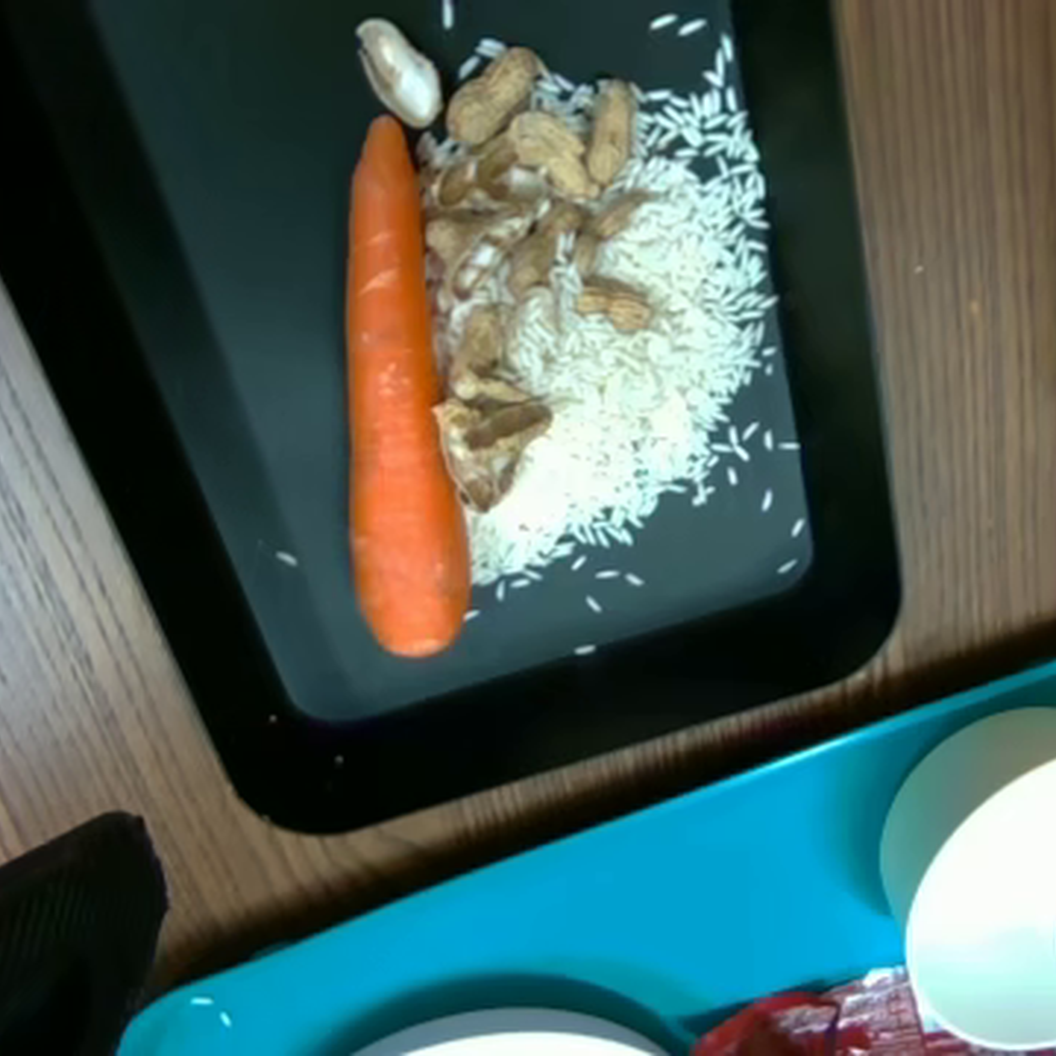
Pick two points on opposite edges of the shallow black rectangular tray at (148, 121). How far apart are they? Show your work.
Actual size ~ 19.4 cm
Opposite edges: (69, 420), (870, 324)
Apparent size = sqrt((870 - 69)**2 + (420 - 324)**2) = 807 px
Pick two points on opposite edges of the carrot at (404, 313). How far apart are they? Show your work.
Actual size ~ 13.3 cm
Opposite edges: (400, 127), (413, 654)
Apparent size = sqrt((413 - 400)**2 + (654 - 127)**2) = 527 px
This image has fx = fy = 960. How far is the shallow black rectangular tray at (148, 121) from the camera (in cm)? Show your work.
Distance = focal length * actual size / apparent size = 960 * 19.4 / 807 = 23.1 cm
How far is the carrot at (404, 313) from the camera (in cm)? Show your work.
Distance = focal length * actual size / apparent size = 960 * 13.3 / 527 = 24.2 cm
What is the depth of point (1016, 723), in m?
0.321
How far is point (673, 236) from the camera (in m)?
0.254
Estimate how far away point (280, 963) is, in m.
0.307
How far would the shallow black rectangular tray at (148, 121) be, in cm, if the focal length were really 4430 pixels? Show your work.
Distance = focal length * actual size / apparent size = 4430 * 19.4 / 807 = 106.5 cm
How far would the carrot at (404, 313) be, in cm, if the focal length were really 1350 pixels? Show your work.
Distance = focal length * actual size / apparent size = 1350 * 13.3 / 527 = 34.1 cm
